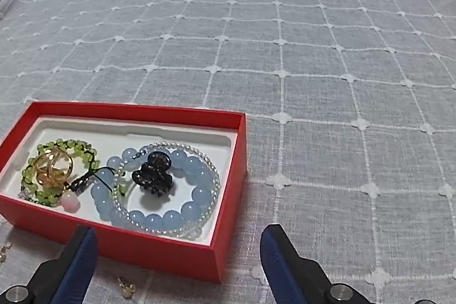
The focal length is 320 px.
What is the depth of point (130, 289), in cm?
19.0
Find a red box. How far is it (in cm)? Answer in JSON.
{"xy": [160, 253], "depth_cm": 16.5}
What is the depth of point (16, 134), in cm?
24.1
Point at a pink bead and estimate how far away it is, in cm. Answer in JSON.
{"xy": [69, 202], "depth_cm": 19.6}
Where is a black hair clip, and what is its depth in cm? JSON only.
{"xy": [152, 176], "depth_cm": 19.5}
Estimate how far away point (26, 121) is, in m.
0.251
